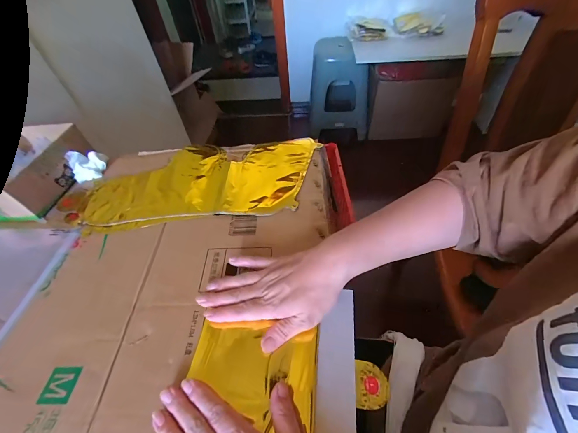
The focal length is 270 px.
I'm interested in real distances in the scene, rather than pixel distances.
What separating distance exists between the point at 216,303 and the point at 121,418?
13.3 cm

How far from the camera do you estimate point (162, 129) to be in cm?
115.1

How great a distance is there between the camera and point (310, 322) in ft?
0.918

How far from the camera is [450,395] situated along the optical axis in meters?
0.298

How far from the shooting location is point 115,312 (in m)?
0.329

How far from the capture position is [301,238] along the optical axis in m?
0.388

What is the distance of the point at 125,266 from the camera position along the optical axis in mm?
371

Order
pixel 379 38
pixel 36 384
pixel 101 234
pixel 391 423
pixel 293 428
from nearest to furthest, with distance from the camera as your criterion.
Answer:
pixel 293 428 → pixel 36 384 → pixel 391 423 → pixel 101 234 → pixel 379 38

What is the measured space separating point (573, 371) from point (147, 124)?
51.42 inches

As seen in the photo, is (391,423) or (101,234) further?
(101,234)

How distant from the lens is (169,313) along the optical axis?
32.5cm

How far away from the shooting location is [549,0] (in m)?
0.581

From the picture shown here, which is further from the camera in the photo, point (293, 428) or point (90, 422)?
point (90, 422)

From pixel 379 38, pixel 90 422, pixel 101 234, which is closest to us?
pixel 90 422

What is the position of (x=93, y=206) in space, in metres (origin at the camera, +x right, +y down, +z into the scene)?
(-0.322, -0.017, 0.447)

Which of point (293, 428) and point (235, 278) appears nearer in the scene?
point (293, 428)

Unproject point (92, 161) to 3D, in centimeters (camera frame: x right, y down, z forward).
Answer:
(-37.1, -10.4, 51.2)

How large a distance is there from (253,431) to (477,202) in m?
0.307

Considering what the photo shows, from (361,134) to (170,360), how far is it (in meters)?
1.809

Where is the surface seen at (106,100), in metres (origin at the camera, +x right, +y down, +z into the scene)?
(-0.714, -0.454, 1.063)

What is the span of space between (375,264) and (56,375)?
1.198 feet

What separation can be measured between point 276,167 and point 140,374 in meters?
0.348

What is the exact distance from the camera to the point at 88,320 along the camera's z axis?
0.327m
